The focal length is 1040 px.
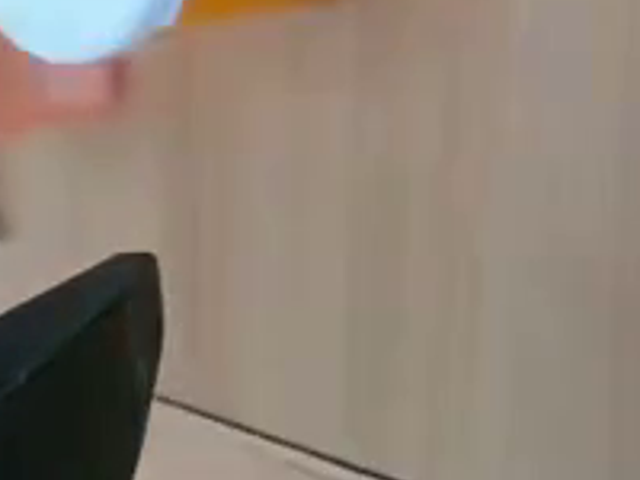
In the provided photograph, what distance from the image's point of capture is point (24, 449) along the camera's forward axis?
0.263 ft

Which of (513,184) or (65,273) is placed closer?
(513,184)

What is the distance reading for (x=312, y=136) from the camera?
0.233 m

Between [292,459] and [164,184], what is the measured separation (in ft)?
0.354

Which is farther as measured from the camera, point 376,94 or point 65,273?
point 65,273

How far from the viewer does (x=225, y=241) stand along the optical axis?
0.256m

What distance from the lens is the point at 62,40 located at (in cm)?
17.0

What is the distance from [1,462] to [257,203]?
173mm

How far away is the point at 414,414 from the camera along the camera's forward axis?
23.9 centimetres

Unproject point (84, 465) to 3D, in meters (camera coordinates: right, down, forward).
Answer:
(-0.019, 0.018, 0.091)

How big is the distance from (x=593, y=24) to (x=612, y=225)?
0.130 feet

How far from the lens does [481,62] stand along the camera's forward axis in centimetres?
20.5

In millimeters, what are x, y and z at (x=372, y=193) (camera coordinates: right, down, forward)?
(12, -10, 228)

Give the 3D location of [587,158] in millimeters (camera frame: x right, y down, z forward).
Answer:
(52, -16, 198)

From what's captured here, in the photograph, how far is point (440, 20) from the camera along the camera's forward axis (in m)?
0.207

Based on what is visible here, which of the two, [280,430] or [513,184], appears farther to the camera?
[280,430]

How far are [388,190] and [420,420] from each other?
0.053m

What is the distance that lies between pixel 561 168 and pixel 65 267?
5.83 inches

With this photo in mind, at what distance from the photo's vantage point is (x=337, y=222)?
23.6 cm

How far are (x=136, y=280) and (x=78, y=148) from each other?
0.182 meters

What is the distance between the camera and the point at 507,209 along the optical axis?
0.211 m
